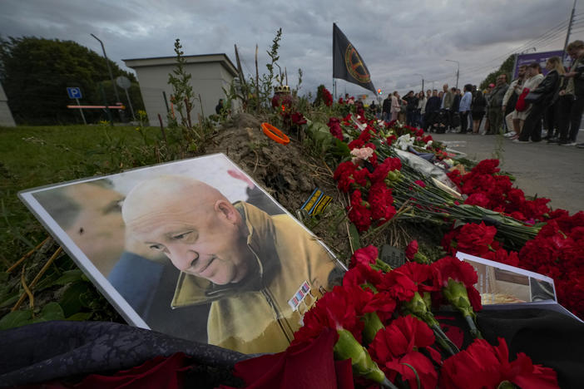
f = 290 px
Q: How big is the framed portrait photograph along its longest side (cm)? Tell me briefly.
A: 27.7 centimeters end to end.
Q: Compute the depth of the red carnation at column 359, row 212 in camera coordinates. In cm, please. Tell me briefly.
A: The camera is 41.3 centimeters from the red carnation at column 359, row 212.
